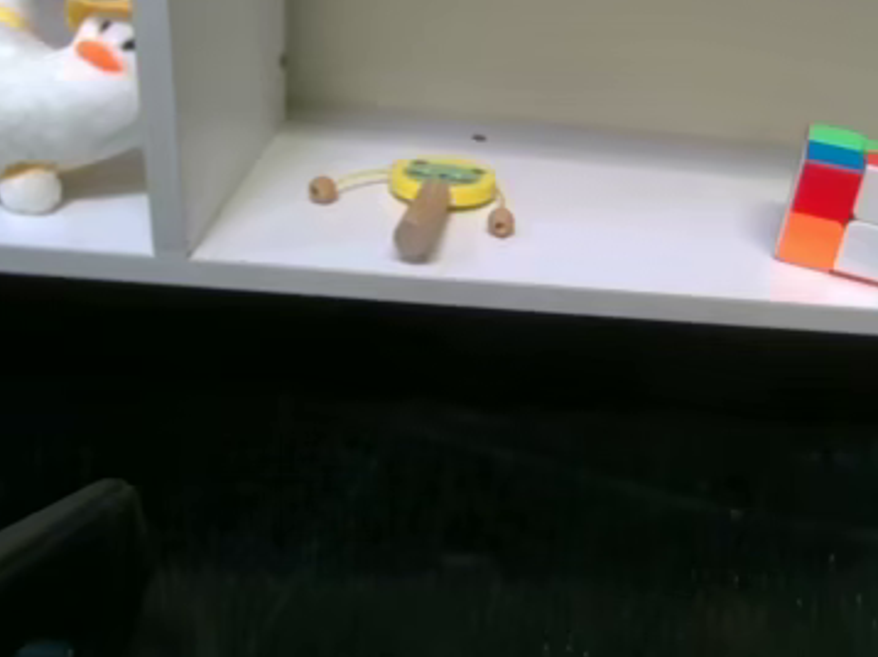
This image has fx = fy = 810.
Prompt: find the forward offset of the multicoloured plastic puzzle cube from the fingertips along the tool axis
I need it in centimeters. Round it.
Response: 25 cm

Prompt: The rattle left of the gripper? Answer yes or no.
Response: yes

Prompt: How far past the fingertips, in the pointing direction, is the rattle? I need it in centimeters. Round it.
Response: 27 cm

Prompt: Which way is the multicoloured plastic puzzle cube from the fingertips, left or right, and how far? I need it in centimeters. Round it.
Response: 14 cm right

